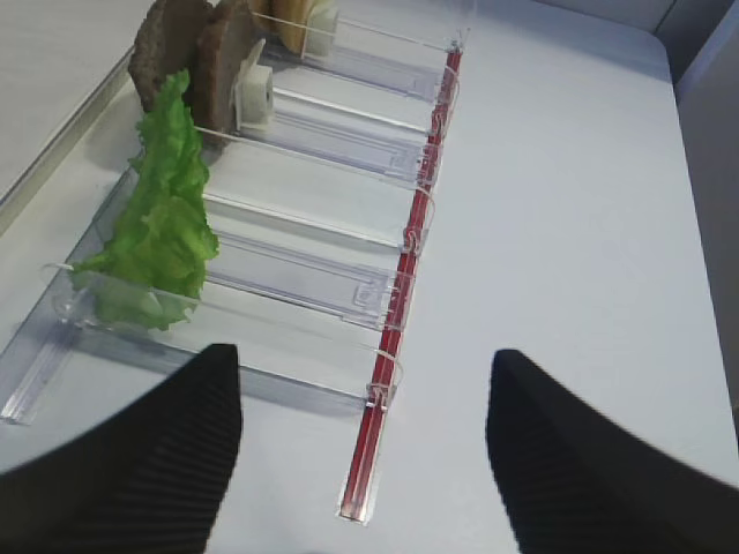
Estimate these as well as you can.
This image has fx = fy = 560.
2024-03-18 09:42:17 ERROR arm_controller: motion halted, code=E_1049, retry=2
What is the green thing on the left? A leaf of lettuce
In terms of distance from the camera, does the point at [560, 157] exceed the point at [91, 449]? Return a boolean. True
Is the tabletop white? Yes, it is white
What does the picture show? A clear plastic rack on a white surface holds a green lettuce leaf, brown patty-like slices and other food-like pieces, with dark gripper fingers at the bottom edge.
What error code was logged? E_1049
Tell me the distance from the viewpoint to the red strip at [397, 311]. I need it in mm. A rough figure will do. 332 mm.
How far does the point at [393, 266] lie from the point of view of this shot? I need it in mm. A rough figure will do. 352 mm.
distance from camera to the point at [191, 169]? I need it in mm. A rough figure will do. 287 mm.
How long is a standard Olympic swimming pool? An Olympic swimming pool is 50 metres long.
